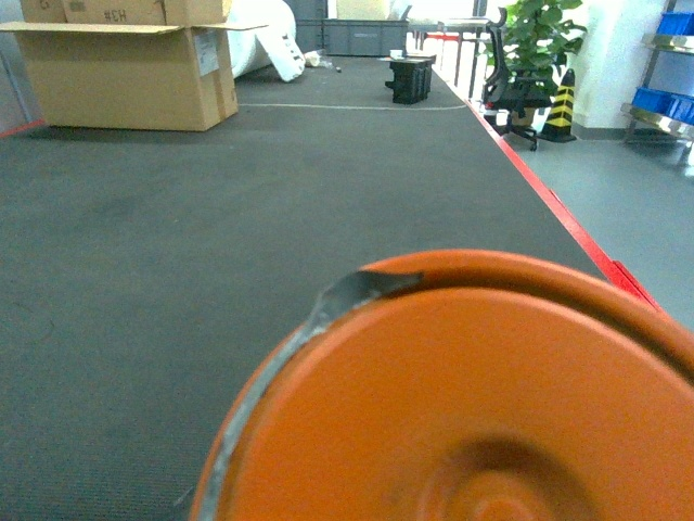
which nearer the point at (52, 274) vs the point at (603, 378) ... the point at (603, 378)
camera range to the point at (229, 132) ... 115.4 cm
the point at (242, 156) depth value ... 97.9 cm
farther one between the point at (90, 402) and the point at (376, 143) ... the point at (376, 143)
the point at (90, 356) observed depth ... 42.6 cm
